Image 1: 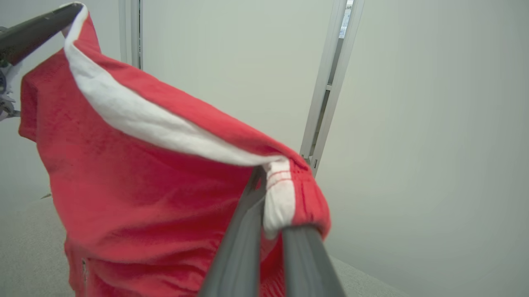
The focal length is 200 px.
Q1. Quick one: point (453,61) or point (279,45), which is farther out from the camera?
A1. point (279,45)

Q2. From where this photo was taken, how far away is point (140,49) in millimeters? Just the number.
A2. 1069

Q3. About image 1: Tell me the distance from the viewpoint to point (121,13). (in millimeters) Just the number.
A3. 797

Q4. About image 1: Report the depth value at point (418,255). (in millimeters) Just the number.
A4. 631

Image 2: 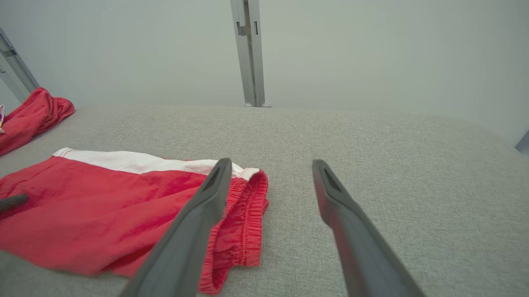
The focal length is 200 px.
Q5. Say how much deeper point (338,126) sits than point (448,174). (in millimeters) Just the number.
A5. 106

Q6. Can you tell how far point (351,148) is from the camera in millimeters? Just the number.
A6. 305

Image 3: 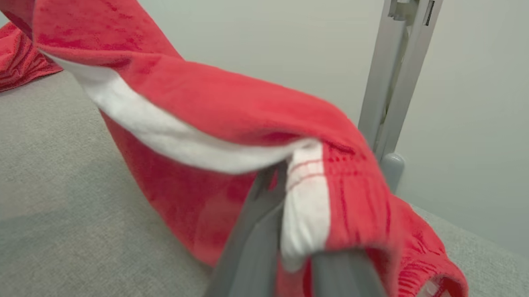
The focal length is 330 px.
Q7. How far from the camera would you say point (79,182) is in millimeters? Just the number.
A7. 283

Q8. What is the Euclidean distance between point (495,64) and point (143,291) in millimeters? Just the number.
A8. 482

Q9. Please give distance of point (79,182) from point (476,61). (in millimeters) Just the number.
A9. 494

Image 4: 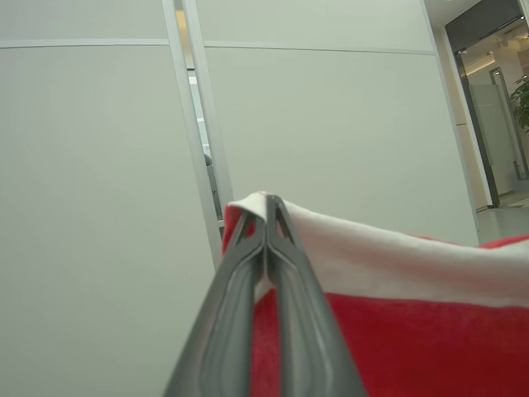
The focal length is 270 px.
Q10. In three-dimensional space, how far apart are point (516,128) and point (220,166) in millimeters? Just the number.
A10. 4840

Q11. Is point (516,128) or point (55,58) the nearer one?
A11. point (55,58)

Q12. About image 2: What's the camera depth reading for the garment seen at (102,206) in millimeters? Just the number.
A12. 214

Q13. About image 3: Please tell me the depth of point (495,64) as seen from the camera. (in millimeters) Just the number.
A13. 420

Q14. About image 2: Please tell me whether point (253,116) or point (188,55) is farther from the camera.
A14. point (188,55)

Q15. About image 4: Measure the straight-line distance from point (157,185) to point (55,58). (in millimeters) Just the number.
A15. 378

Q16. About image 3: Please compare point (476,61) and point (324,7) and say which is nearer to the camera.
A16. point (476,61)

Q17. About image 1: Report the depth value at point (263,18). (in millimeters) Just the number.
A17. 729

